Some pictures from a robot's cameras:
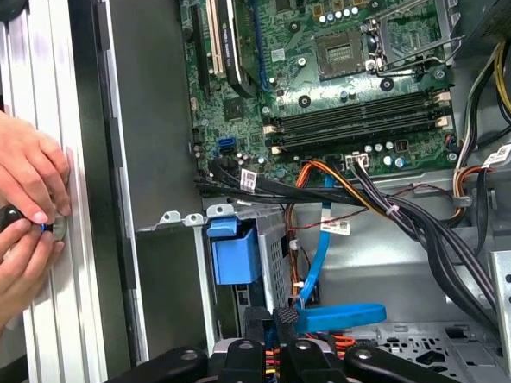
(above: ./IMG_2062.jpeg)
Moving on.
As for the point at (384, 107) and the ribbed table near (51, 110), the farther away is the ribbed table near (51, 110).
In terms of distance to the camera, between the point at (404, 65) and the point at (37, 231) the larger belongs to the point at (37, 231).
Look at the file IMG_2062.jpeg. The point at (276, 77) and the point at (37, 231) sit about 33 centimeters from each other.
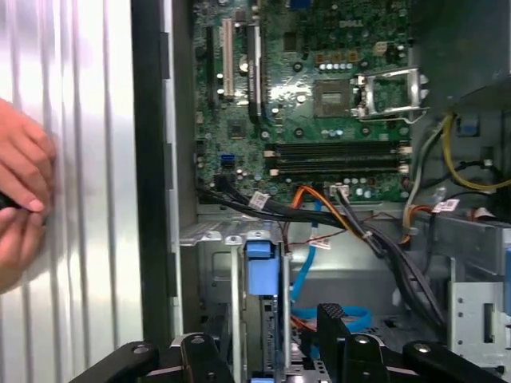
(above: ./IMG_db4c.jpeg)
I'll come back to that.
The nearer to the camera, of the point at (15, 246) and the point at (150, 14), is the point at (150, 14).
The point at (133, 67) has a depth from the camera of 21 centimeters.
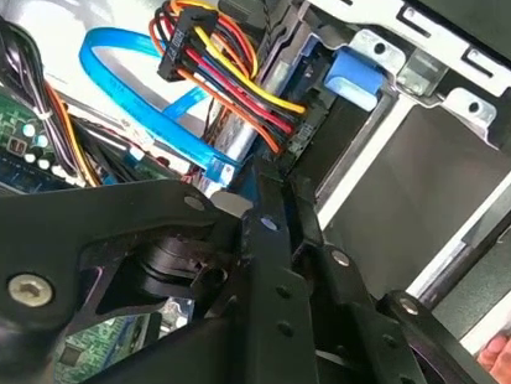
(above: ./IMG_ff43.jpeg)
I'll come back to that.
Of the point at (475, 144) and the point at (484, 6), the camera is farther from the point at (475, 144).
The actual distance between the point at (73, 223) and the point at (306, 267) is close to 6 centimeters.
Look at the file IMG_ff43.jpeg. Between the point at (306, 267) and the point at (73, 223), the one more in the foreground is the point at (73, 223).
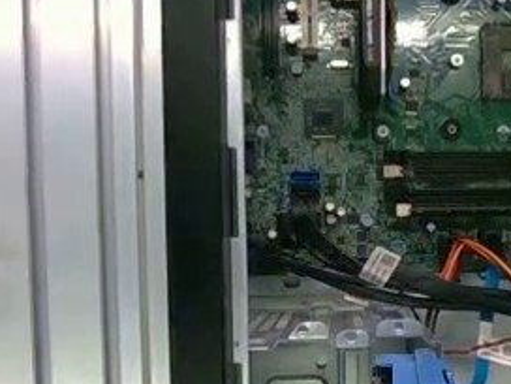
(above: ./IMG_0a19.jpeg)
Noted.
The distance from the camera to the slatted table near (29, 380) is 45 centimeters.
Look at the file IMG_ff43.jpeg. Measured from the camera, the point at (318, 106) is 15 centimeters away.
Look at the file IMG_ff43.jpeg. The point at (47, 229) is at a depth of 8 centimeters.
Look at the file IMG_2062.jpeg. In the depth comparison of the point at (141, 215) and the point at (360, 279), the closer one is the point at (141, 215).
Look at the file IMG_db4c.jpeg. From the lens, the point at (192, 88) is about 37 centimeters away.
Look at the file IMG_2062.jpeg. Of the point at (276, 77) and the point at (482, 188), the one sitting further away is the point at (276, 77).
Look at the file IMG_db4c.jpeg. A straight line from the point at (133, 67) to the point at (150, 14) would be 4 centimeters long.
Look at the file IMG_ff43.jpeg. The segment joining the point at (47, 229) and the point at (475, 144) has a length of 17 centimeters.
